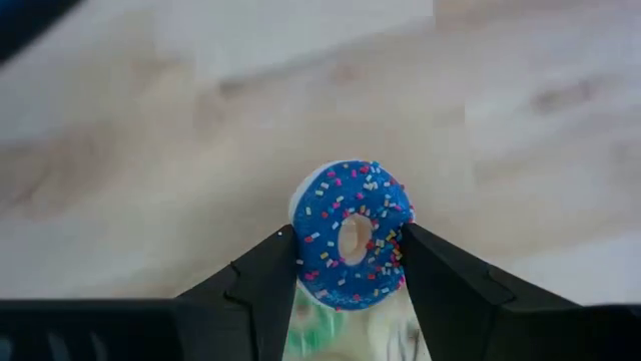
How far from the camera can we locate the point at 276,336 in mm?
77

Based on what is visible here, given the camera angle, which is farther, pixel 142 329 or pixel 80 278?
pixel 80 278

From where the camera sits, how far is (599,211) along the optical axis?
17.1 cm

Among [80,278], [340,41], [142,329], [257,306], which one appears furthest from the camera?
[80,278]

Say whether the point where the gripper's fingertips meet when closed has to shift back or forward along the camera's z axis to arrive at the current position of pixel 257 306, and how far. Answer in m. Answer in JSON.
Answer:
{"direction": "back", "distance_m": 0.048}

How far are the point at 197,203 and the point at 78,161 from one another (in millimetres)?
66

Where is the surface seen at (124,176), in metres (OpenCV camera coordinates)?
(-0.105, -0.004, 0.171)

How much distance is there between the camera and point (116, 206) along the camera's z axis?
17.4 cm

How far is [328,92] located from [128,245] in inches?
5.38

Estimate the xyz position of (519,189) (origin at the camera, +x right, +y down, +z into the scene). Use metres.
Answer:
(0.103, 0.003, 0.169)

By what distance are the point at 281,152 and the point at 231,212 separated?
42mm

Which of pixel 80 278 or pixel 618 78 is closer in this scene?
pixel 618 78

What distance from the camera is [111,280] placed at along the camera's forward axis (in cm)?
18.3

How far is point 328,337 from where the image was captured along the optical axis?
6.57 inches

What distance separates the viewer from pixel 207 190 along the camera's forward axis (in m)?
0.171

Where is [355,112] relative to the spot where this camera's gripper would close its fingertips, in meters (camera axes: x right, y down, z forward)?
(0.006, -0.054, 0.052)

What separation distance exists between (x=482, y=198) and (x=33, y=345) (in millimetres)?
178

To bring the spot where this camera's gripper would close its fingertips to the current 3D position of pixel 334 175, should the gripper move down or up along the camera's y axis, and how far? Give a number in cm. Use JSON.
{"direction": "up", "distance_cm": 2.1}

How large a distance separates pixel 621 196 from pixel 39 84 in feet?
1.001

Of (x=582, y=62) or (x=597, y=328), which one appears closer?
(x=597, y=328)

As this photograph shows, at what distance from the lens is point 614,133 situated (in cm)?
16.2

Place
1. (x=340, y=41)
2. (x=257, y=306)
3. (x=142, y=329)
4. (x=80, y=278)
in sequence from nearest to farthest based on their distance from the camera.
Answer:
1. (x=142, y=329)
2. (x=257, y=306)
3. (x=340, y=41)
4. (x=80, y=278)

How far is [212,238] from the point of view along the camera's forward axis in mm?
177

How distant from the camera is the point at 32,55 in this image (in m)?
0.159

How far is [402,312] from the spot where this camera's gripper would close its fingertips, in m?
0.075

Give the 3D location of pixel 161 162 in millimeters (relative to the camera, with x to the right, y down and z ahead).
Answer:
(-84, -11, 169)

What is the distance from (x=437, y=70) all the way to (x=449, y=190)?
0.198ft
